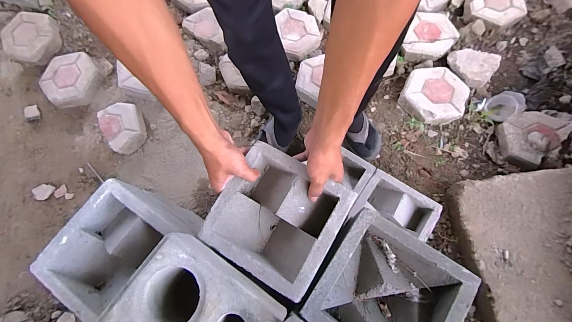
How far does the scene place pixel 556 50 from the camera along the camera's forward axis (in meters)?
0.985

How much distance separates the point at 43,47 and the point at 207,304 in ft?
4.066

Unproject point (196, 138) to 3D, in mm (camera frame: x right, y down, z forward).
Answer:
(-130, -32, 401)

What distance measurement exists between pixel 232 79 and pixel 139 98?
342mm

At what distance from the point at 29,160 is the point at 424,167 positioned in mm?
1355

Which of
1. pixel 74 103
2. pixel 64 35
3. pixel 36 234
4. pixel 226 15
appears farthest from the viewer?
pixel 64 35

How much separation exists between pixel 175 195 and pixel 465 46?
117.4 centimetres

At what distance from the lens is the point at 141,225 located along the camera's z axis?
0.504 metres

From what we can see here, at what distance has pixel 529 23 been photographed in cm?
103.5

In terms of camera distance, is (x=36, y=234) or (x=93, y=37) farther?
(x=93, y=37)

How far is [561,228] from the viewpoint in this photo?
2.342 feet

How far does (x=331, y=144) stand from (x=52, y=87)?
43.66 inches

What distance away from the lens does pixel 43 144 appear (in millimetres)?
1001

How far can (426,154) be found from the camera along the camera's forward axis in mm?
912

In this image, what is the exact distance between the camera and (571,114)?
0.934 meters

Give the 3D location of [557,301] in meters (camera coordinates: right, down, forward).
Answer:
(0.642, 0.331, 0.656)

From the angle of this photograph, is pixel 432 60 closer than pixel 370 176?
No

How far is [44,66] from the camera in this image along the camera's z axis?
3.498ft

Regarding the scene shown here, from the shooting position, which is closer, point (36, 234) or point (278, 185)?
point (278, 185)

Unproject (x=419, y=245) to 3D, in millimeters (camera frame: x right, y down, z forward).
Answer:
(213, 136, 445)

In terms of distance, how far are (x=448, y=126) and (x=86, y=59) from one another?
1.330 m

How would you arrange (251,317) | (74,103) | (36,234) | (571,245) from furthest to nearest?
1. (74,103)
2. (36,234)
3. (571,245)
4. (251,317)

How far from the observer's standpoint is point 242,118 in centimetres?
100.3
